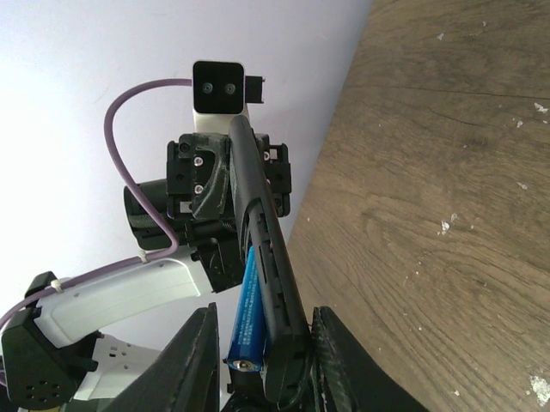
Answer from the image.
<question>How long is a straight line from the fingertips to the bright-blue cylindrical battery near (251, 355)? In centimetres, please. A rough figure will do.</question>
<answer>3</answer>
